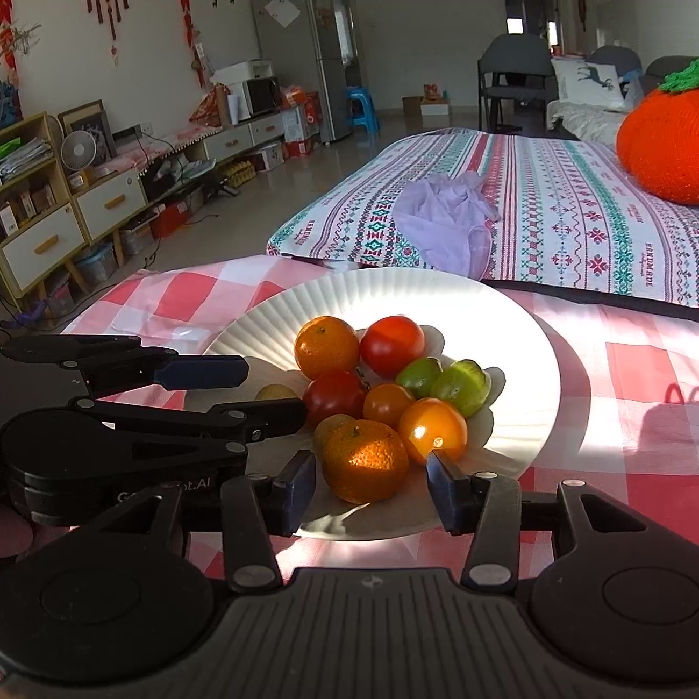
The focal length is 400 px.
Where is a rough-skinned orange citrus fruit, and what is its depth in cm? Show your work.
Position in the image: (366, 464)
Edge pixels: (355, 421), (373, 501)
Size in the image = √((373 − 355)² + (501 − 421)²) = 82 px
Actual size ≈ 3.5 cm
Distance = focal length × actual size ÷ size in the image = 400 × 3.5 ÷ 82 = 17.1 cm
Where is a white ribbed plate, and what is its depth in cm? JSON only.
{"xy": [480, 323], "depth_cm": 25.1}
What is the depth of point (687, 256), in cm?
25.7
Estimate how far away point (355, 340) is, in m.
0.241
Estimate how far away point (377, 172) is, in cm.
46.5
